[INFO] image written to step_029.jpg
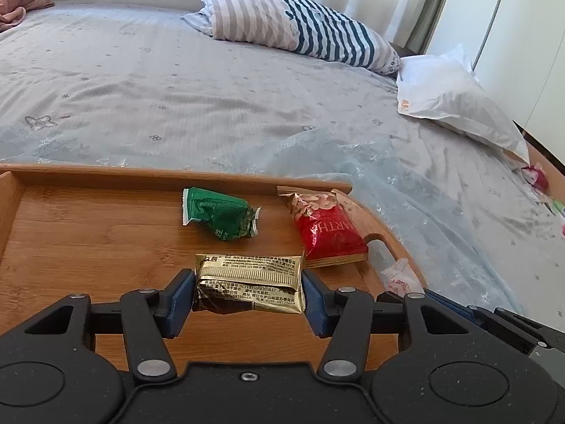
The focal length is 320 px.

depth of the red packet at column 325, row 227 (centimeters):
25.7
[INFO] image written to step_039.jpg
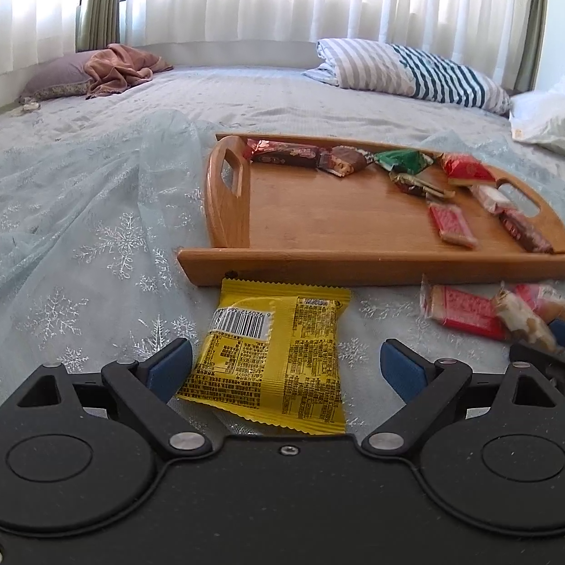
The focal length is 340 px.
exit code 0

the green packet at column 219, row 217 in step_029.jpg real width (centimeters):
3.5
